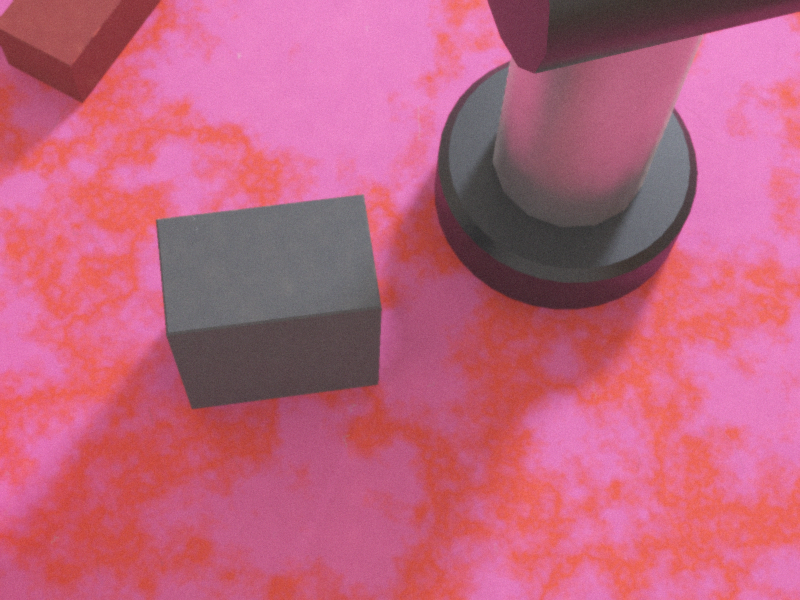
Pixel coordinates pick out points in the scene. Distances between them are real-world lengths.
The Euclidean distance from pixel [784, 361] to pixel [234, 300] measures twenty-two centimetres.
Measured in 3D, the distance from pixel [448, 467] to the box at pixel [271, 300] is eleven centimetres.
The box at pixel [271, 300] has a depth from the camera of forty-seven centimetres.
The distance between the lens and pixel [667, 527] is fifty-three centimetres.
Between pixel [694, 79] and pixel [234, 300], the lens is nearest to pixel [234, 300].
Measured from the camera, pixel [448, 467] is fifty-three centimetres away.
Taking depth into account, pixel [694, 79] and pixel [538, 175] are thirteen centimetres apart.
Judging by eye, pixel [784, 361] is fifty-six centimetres from the camera.
